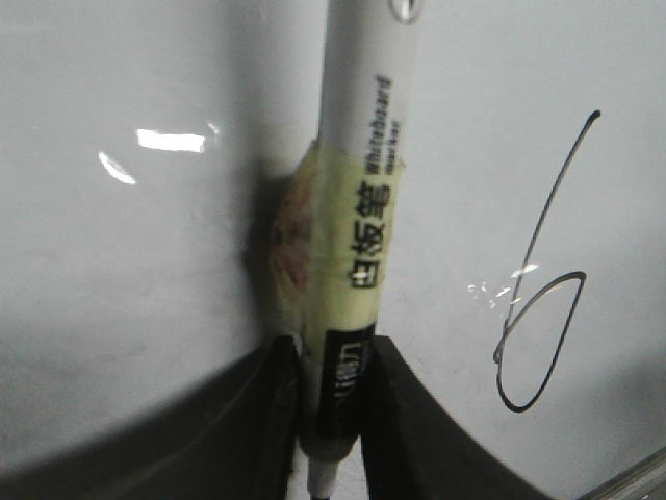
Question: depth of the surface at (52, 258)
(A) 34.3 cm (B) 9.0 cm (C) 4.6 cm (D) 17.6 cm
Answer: B

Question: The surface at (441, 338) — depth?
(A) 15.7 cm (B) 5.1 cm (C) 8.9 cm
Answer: A

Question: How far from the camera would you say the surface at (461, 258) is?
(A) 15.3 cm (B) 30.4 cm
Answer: A

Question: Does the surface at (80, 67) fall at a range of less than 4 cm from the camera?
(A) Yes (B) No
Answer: B

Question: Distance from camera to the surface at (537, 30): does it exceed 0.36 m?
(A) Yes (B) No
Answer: B

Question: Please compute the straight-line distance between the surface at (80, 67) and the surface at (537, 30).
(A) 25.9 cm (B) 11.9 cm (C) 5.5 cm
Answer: B

